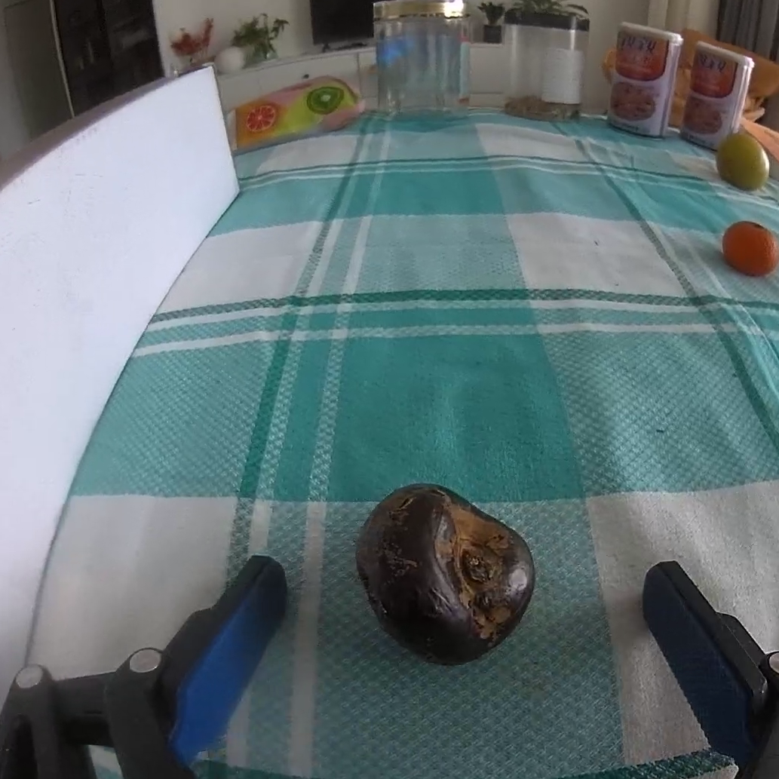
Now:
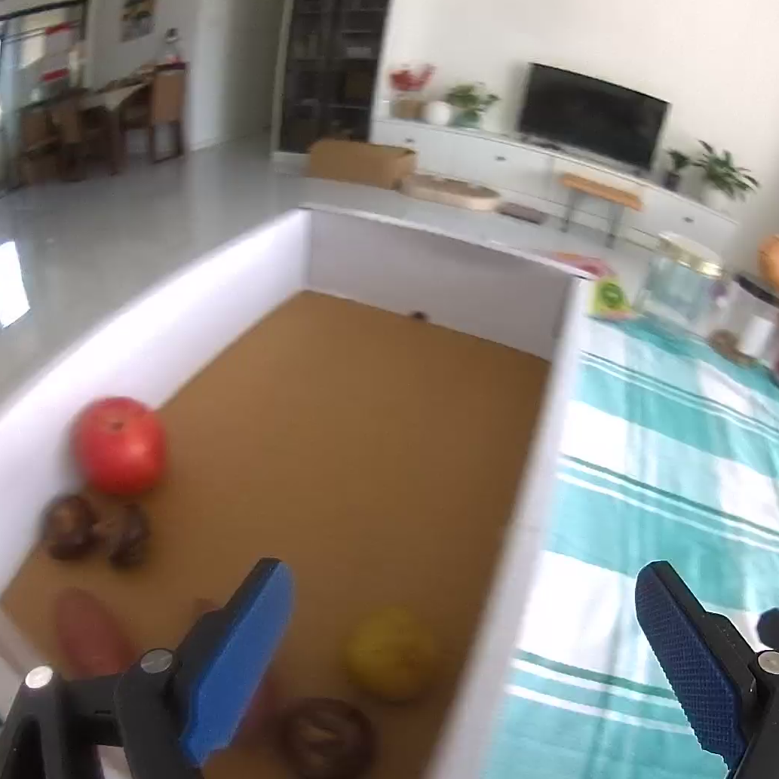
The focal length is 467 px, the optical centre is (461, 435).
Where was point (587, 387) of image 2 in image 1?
[258, 207]
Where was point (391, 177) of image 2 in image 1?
hidden
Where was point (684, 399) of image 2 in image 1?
[446, 166]
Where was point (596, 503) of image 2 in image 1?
[213, 368]
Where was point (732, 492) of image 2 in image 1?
[548, 253]
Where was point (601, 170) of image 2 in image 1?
hidden
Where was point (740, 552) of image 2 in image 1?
[583, 353]
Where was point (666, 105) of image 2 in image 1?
out of view
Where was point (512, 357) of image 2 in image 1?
hidden
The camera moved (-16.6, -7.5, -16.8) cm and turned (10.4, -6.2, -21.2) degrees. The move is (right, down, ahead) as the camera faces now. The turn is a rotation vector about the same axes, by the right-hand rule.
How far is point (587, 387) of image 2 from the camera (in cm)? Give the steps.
Same point in image 1: (258, 207)
Lens distortion: too large to triangulate
Estimated depth ≈ 44.3 cm
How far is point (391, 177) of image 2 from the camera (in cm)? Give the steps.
Same point in image 1: hidden, so can't triangulate
Estimated depth ≈ 245.9 cm
